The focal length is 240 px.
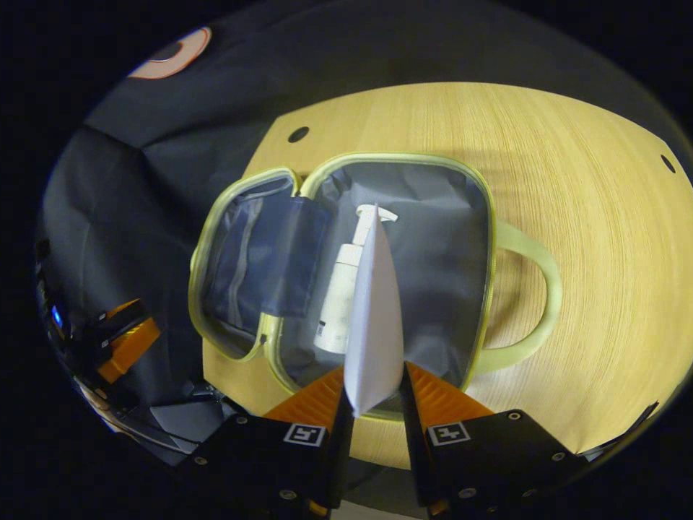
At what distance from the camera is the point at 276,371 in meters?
0.22

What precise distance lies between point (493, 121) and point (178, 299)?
3.356 feet

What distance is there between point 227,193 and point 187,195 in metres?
0.47

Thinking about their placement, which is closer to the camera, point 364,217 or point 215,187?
point 364,217

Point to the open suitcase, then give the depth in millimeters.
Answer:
(413, 238), 259 millimeters

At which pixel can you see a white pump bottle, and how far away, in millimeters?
[341,296], 240 millimeters

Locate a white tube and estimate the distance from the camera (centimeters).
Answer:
(375, 311), 10.2 centimeters

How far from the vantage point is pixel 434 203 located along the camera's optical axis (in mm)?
251

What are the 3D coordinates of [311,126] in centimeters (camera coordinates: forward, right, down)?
(42.5, -8.5, -32.9)

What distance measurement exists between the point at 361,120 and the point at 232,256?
0.36 m

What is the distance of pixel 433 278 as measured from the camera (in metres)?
0.23

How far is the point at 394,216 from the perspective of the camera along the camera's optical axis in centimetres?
26.7

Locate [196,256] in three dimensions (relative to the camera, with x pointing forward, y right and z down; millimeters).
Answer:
(345, -264, -10)

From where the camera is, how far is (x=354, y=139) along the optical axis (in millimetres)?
361

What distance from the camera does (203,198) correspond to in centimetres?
69.3

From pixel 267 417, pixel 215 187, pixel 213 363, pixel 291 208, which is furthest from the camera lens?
pixel 215 187

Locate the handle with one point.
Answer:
(553, 296)

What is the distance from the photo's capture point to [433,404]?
82mm

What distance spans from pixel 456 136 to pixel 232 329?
483mm

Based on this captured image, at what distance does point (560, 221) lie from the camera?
19.2 cm

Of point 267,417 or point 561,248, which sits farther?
point 561,248
